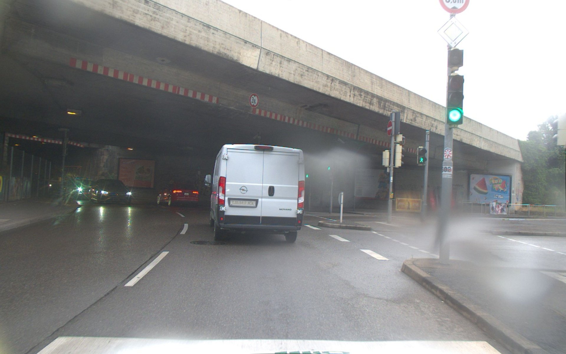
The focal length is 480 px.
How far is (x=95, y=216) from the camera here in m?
16.9

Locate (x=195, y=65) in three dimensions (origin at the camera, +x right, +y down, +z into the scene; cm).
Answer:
(-330, -372, 1713)

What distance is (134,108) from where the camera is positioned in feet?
70.7

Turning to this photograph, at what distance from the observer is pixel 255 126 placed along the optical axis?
25150 mm

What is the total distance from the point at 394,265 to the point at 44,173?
82.8 ft

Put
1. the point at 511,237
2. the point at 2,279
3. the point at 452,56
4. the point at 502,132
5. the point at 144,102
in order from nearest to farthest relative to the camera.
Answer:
the point at 2,279 < the point at 452,56 < the point at 511,237 < the point at 144,102 < the point at 502,132

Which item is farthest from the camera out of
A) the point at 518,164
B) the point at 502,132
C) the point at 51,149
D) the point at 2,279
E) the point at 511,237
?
the point at 51,149

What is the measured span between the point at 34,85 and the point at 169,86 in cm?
534

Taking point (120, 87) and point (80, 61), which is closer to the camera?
point (80, 61)

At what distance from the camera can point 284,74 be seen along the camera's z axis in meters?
18.2

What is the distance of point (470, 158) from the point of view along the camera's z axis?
39.9 metres

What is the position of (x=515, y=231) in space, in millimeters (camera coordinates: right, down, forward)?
(7619, 1818, 15907)

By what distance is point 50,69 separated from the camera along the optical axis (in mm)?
15092

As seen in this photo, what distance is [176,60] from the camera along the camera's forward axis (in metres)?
16.6

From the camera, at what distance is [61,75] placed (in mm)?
15876

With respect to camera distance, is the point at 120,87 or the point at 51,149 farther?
the point at 51,149

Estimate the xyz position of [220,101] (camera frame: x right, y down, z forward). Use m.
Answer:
(-2.68, -2.79, 19.11)

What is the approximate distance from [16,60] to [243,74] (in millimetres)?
7638

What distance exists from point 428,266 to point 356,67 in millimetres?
15370

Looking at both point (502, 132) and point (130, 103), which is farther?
point (502, 132)

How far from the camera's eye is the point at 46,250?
357 inches

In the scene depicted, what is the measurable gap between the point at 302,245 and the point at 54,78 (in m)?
11.0

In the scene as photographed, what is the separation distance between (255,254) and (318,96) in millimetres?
13079
